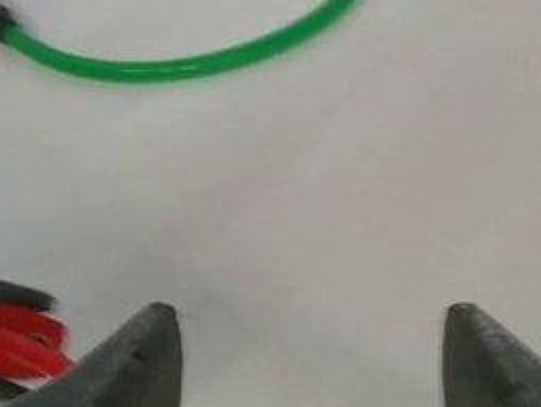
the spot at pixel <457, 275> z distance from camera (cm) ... 42
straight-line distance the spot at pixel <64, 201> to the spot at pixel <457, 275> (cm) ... 21
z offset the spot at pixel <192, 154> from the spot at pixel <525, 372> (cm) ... 40
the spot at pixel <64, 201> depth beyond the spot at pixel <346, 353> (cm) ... 10
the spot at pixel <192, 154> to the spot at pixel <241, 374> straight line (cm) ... 15
